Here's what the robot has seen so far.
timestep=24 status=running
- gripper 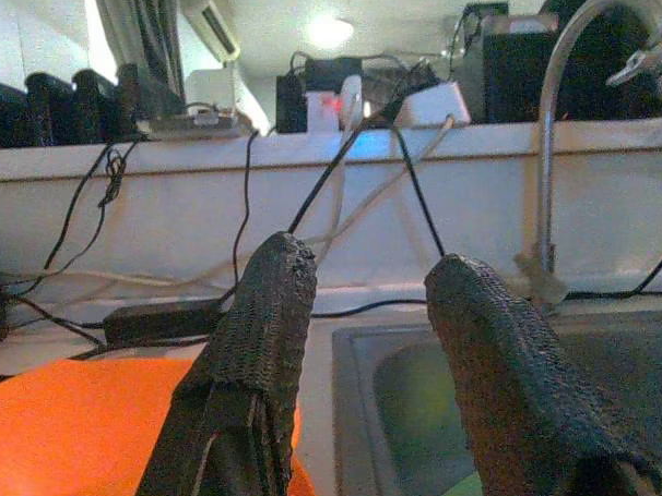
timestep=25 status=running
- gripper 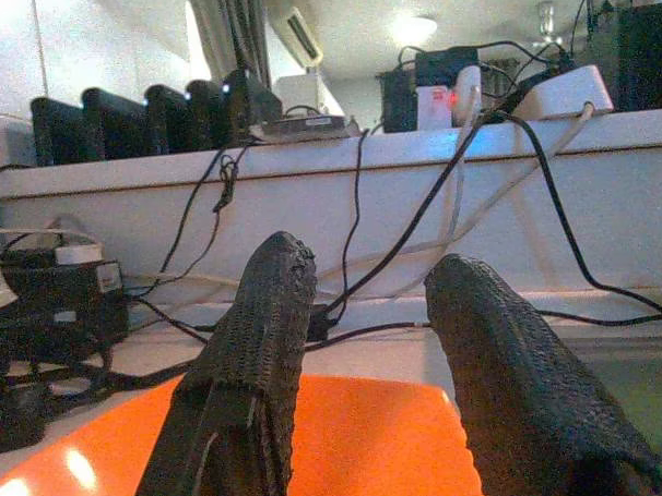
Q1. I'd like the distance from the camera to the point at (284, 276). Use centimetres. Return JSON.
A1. {"result_cm": 8.5}

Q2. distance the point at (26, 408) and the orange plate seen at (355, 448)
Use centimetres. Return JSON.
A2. {"result_cm": 27.4}

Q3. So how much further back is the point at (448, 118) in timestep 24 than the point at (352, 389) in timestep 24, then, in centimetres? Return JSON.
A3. {"result_cm": 14.1}

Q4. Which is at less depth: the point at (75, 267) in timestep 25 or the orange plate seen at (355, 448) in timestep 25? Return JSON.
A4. {"result": "orange plate seen at (355, 448) in timestep 25"}

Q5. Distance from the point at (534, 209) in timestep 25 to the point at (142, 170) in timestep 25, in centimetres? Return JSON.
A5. {"result_cm": 49.3}

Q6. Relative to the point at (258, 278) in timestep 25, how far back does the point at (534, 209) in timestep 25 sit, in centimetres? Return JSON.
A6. {"result_cm": 42.2}

